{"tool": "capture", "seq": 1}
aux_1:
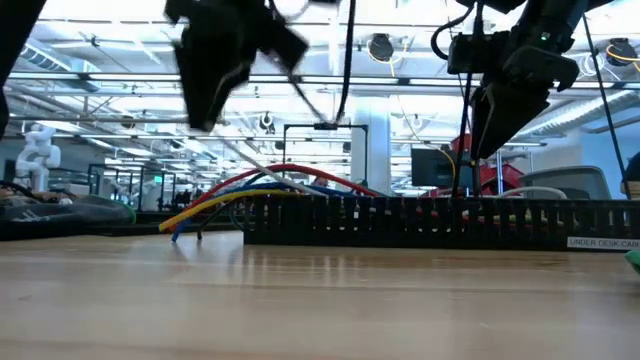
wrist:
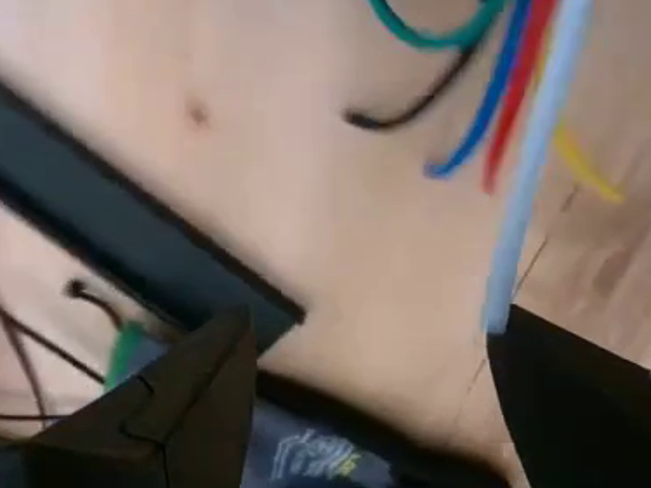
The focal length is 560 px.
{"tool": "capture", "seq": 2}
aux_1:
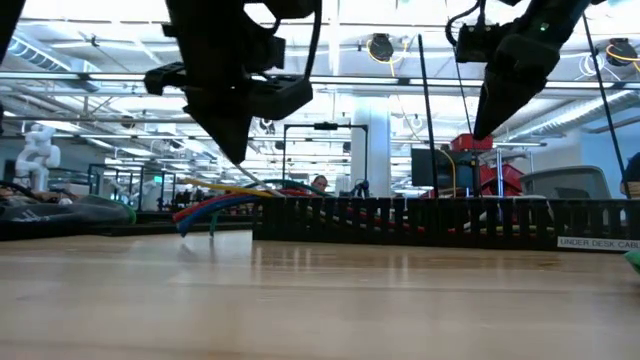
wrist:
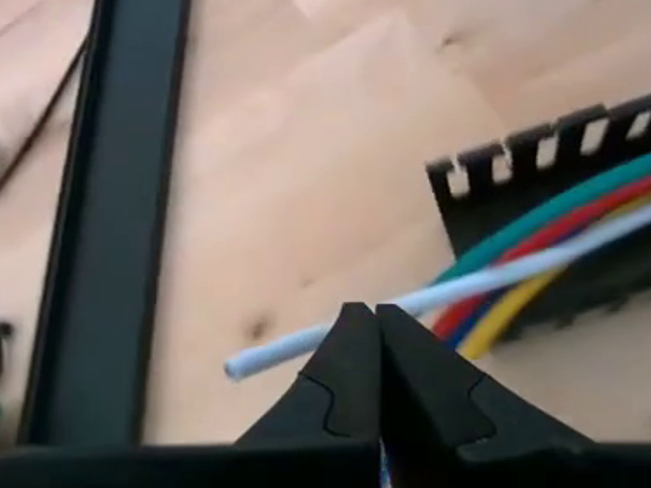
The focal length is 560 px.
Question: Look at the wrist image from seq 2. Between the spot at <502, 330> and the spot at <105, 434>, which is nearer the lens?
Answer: the spot at <502, 330>

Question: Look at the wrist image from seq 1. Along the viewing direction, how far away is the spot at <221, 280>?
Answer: approx. 25.1cm

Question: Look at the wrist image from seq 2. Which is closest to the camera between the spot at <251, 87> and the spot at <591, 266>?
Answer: the spot at <591, 266>

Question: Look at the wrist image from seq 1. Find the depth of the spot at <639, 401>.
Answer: approx. 6.7cm

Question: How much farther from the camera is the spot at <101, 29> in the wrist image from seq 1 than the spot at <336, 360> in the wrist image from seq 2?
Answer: 12.3cm

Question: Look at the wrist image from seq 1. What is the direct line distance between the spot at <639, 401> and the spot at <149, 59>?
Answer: approx. 19.2cm

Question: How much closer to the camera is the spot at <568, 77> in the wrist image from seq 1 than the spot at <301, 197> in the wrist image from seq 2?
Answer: 4.3cm

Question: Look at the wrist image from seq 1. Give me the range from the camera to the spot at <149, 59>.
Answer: approx. 20.5cm

